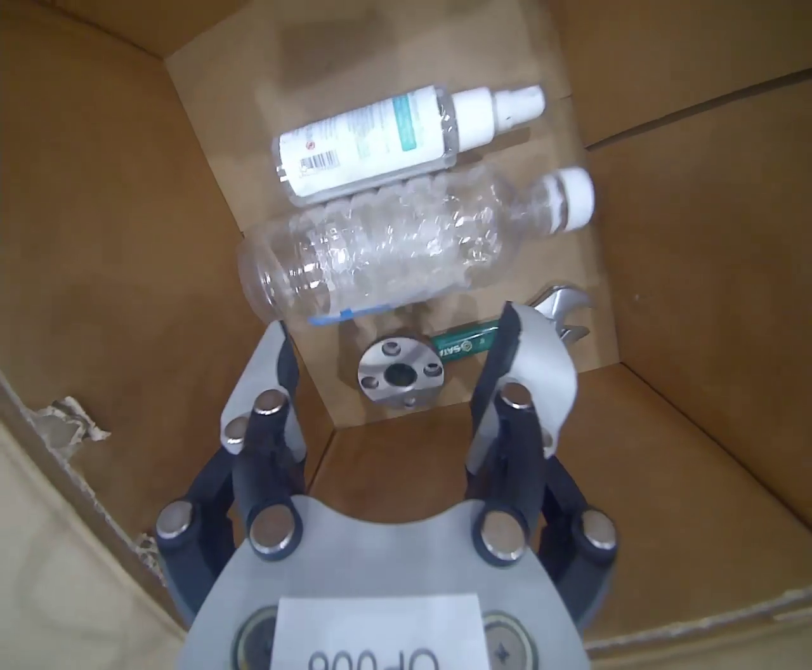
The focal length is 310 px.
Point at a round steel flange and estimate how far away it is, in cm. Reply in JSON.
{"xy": [399, 375], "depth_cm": 19.9}
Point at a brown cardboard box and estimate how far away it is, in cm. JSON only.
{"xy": [96, 221], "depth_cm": 12.1}
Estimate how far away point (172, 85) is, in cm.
17.9
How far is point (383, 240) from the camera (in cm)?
14.9
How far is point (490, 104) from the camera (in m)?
0.14
